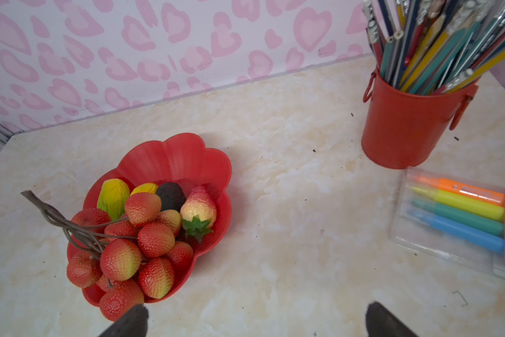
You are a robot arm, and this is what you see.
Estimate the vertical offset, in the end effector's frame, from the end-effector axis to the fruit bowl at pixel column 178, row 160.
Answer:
down: 44 millimetres
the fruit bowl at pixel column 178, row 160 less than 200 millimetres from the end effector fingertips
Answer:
no
